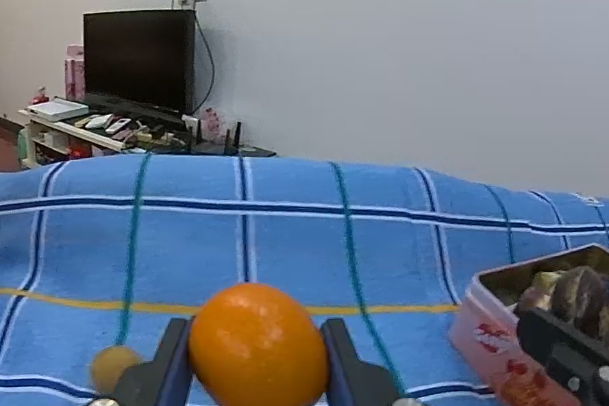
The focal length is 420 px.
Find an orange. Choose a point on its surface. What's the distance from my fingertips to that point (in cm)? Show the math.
Where the fingertips would meet: pixel (255, 334), depth: about 13.1 cm
Orange: pixel (258, 354), depth: about 9.6 cm
Ahead = object depth - fingertip depth = 9.6 - 13.1 = -3.5 cm
Right of the fingertips: about 0.1 cm
Down from the fingertips: about -0.4 cm
Straight-line distance = sqrt(ahead^2 + right^2 + down^2) = sqrt((-3.5)^2 + 0.1^2 + (-0.4)^2) = 3.5 cm
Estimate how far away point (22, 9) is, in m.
2.519
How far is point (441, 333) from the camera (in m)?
0.261
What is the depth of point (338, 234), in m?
0.310
